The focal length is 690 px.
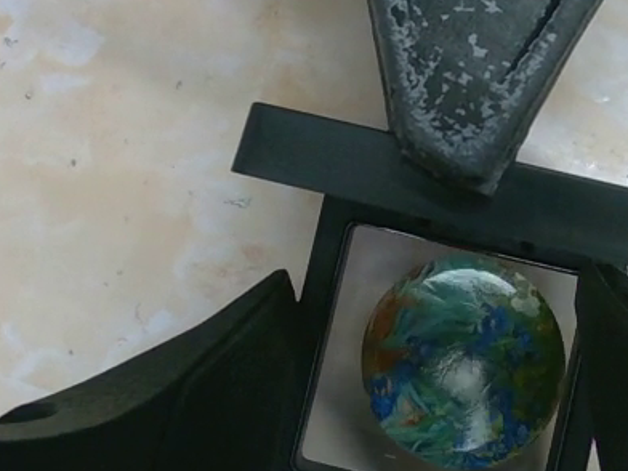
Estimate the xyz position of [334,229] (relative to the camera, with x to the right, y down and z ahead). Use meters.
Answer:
(0.005, -0.001, 0.158)

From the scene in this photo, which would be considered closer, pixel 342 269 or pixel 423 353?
pixel 423 353

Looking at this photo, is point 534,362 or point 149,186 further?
point 149,186

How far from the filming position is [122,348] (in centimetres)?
18.9

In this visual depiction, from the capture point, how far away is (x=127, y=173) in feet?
0.658

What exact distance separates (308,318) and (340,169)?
66mm

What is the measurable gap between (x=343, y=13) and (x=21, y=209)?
103mm

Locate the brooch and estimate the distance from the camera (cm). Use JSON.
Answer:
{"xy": [465, 362], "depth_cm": 12.9}

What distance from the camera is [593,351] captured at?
133 millimetres

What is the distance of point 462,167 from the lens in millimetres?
82

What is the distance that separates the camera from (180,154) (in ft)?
0.651

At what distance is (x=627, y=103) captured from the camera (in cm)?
17.5

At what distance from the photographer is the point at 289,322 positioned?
137 millimetres

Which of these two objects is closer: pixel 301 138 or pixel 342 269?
pixel 301 138

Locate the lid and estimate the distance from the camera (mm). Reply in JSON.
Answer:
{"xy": [622, 229], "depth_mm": 85}

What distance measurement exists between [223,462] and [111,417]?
2.8 centimetres

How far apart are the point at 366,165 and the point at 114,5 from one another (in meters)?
0.152

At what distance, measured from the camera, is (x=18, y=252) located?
7.93 inches

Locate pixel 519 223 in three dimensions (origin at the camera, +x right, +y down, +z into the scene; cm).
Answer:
(2.7, -0.2, 8.9)
